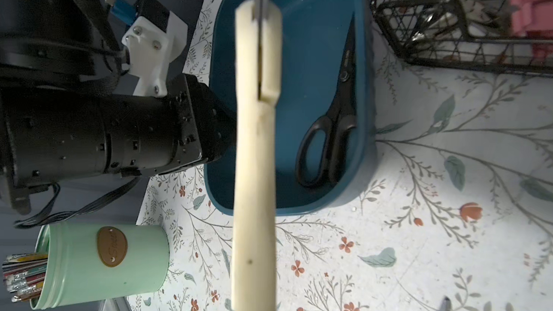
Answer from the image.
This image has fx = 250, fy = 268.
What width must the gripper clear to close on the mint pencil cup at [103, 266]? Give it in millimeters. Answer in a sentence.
A grasp on the mint pencil cup at [103, 266] requires a jaw opening of about 99mm.
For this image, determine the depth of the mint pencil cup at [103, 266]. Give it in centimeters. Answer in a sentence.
The mint pencil cup at [103, 266] has a depth from the camera of 33.4cm.
